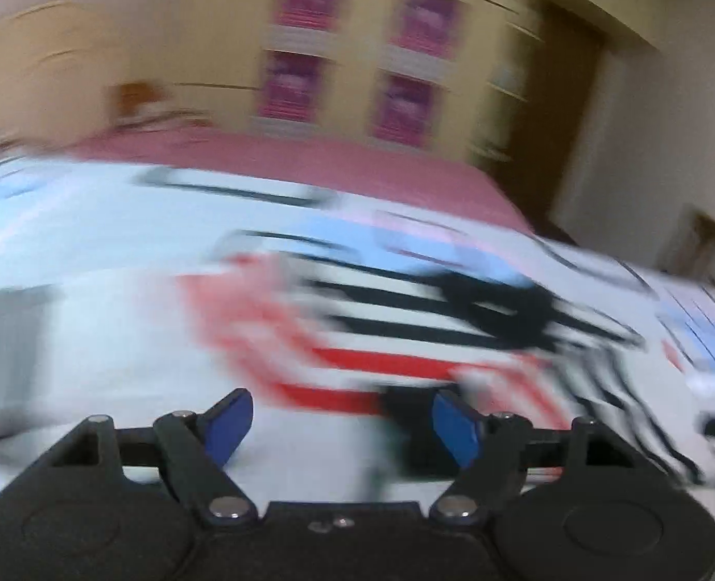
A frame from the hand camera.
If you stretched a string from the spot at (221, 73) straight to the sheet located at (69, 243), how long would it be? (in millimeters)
Roughly 2235 mm.

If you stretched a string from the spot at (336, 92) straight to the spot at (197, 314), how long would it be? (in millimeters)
Roughly 2329 mm.

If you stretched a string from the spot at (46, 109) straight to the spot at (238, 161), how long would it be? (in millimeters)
Roughly 806 mm.

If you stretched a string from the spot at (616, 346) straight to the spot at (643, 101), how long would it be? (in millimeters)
Roughly 3119 mm.

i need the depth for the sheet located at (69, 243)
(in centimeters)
Roughly 29.3 cm.

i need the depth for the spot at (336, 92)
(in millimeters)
Roughly 2225 mm.

